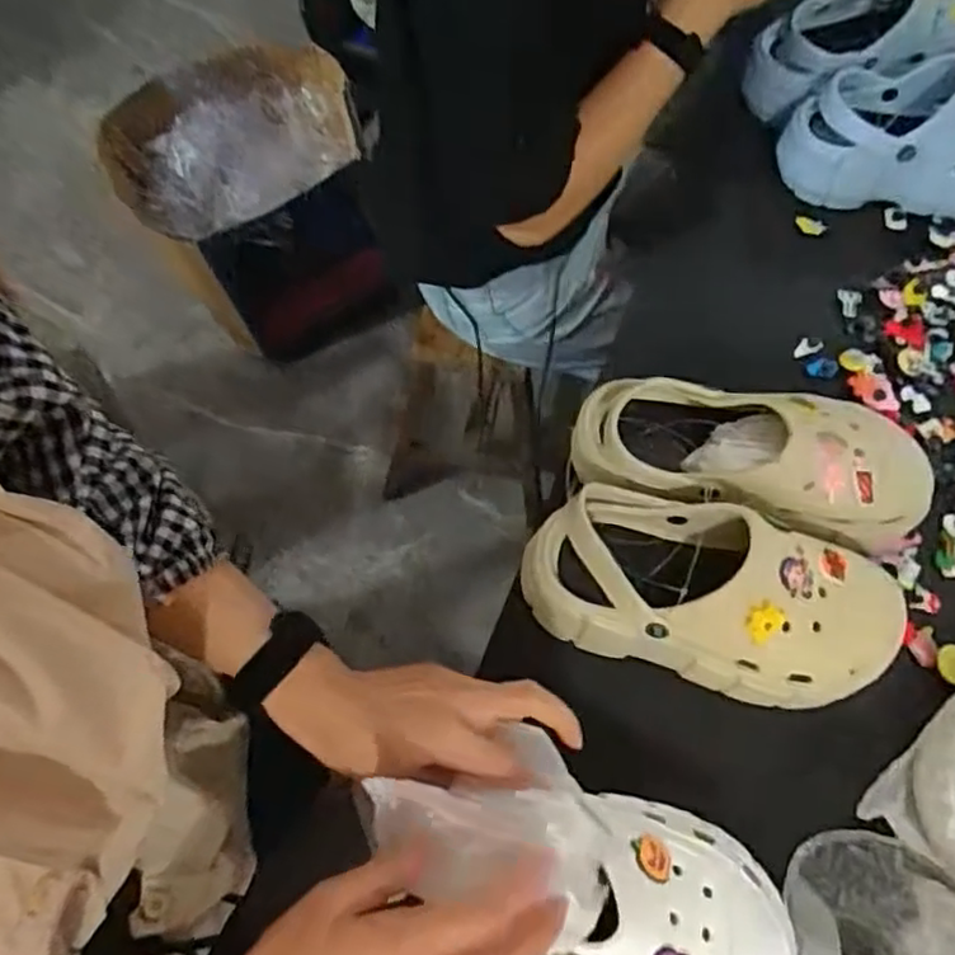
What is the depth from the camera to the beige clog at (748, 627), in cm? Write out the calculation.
Edge pixels: (529, 538), (897, 656)
Physical span across the view ≈ 27.7 cm
Span in the image = √((897 − 529)² + (656 − 538)²) = 386 px
Focal length ≈ 800 px
Distance from the camera = focal length × physical span / span in the image = 800 × 27.7 / 386 = 57.4 cm
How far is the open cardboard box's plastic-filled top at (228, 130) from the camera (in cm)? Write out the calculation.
Edge pixels: (110, 182), (344, 84)
Physical span across the view ≈ 41.5 cm
Span in the image = √((344 − 110)² + (182 − 84)²) = 254 px
Distance from the camera = focal length × physical span / span in the image = 800 × 41.5 / 254 = 130.7 cm
